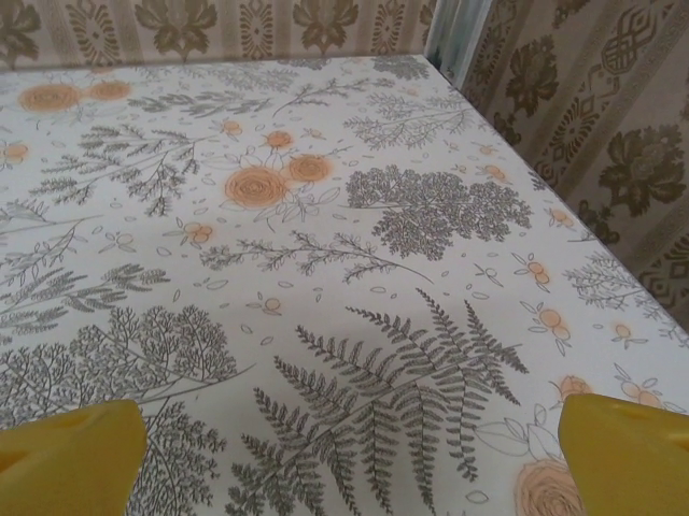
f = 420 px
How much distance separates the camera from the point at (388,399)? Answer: ~20 cm.
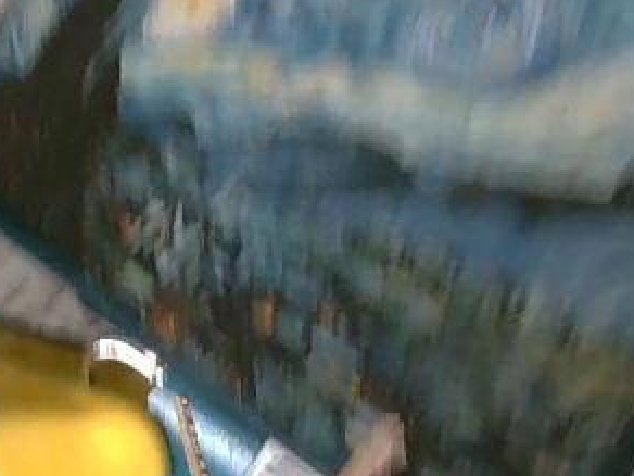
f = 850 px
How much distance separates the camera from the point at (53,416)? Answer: ~15 cm.
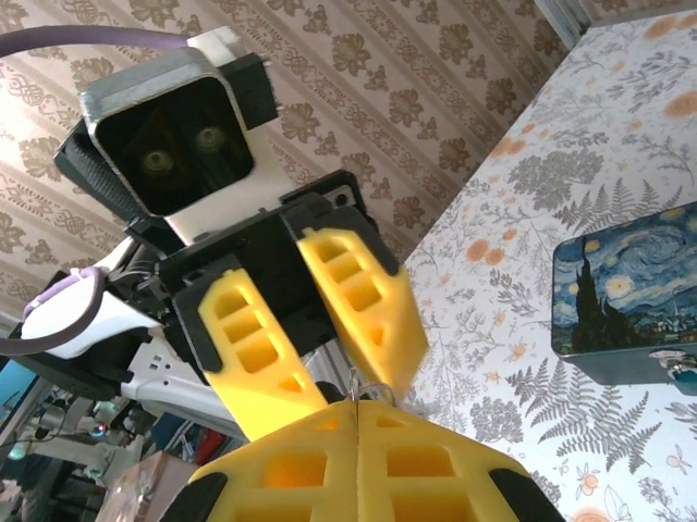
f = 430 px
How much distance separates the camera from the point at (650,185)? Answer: ~48 cm.
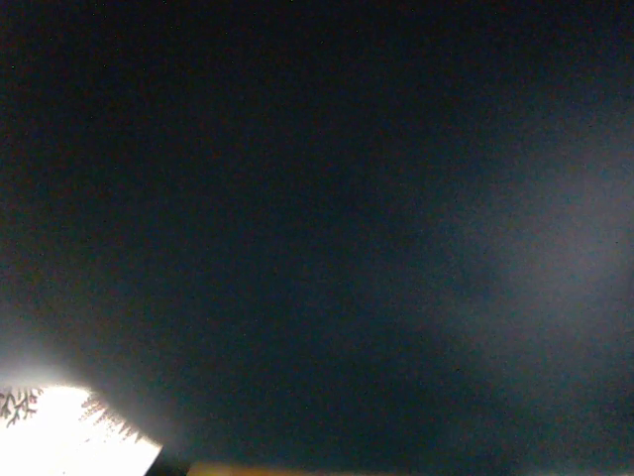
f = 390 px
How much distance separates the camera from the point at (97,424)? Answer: ~11 cm.
